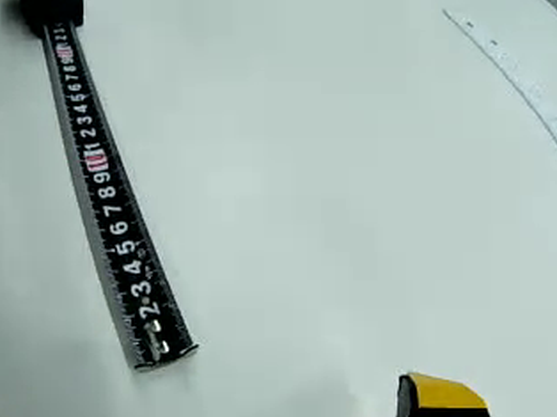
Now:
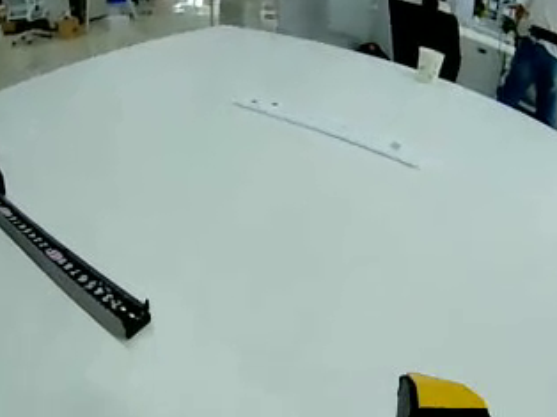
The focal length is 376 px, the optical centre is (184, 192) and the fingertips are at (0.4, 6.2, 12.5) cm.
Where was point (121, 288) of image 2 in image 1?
[158, 262]
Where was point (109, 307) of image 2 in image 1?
[125, 288]
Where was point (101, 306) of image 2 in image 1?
[119, 284]
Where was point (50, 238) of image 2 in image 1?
[102, 125]
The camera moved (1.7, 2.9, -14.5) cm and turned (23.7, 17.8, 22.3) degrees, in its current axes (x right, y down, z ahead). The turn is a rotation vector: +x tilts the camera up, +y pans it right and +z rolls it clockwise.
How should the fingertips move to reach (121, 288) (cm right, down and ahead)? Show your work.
Same point in image 1: (158, 262)
Lens distortion: small
Corrected for the turn = (158, 262) rotated by (-23.7, -17.8, -22.3) degrees = (91, 490)
Parallax in y = 490 - 288 = 202 px
Pixels from centre = 490 - 192 = 298 px
Depth = (focal length * move down - pixels from centre * move ahead) / parallax = (376 * 2.9 - 298 * (-14.5)) / 202 = (1090.4 - (-4321)) / 202 = 5411.4 / 202 = 26.8 cm
Right of the camera ~ -4.6 cm
Down from the camera ~ 7.1 cm
Offset = (right, down, depth) - fingertips = (-4.6, 7.1, 26.8) - (0.4, 6.2, 12.5) = (-5.0, 0.9, 14.3) cm
Between the fingers? no
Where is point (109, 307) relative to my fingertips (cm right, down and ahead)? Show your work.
Same point in image 1: (125, 288)
Lens distortion: small
Corrected for the turn = (125, 288) rotated by (-23.7, -17.8, -22.3) degrees = (60, 556)
Parallax in y = 556 - 307 = 249 px
Pixels from centre = 556 - 192 = 364 px
Depth = (focal length * move down - pixels from centre * move ahead) / parallax = (376 * 2.9 - 364 * (-14.5)) / 249 = (1090.4 - (-5278)) / 249 = 6368.4 / 249 = 25.6 cm
Right of the camera ~ -5.4 cm
Down from the camera ~ 8.3 cm
Offset = (right, down, depth) - fingertips = (-5.4, 8.3, 25.6) - (0.4, 6.2, 12.5) = (-5.8, 2.1, 13.1) cm
Between the fingers? no
